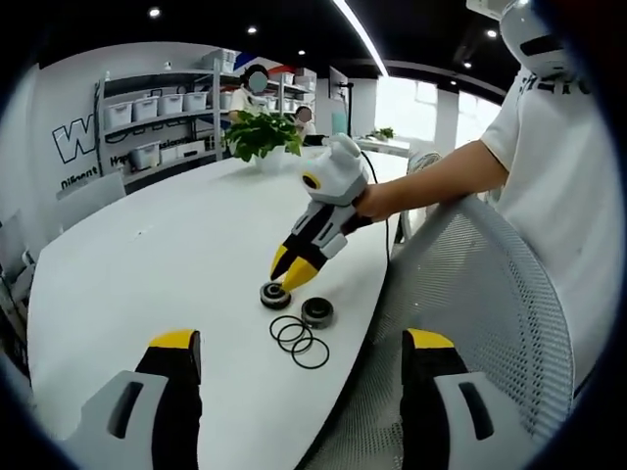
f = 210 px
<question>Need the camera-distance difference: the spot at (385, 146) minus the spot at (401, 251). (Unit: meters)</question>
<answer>Subtracting the depth of the spot at (401, 251) from that of the spot at (385, 146) gives 2.95 metres.</answer>
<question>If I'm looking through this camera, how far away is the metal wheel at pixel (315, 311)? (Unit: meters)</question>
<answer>From the viewpoint of this photo, the metal wheel at pixel (315, 311) is 0.25 metres away.</answer>
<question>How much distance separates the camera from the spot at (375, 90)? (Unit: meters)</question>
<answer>The spot at (375, 90) sits 4.44 metres from the camera.</answer>
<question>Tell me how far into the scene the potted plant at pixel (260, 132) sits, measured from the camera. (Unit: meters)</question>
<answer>The camera depth at the potted plant at pixel (260, 132) is 0.80 metres.</answer>
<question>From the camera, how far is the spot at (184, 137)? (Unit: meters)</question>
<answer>In camera coordinates, the spot at (184, 137) has a depth of 2.32 metres.</answer>
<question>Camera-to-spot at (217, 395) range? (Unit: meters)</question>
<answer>From the look of it, the spot at (217, 395) is 0.16 metres from the camera.</answer>
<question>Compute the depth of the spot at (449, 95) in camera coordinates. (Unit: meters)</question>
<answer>From where the picture was taken, the spot at (449, 95) is about 3.56 metres away.</answer>
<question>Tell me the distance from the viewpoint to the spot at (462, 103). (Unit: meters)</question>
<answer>From where the picture was taken, the spot at (462, 103) is about 3.45 metres away.</answer>
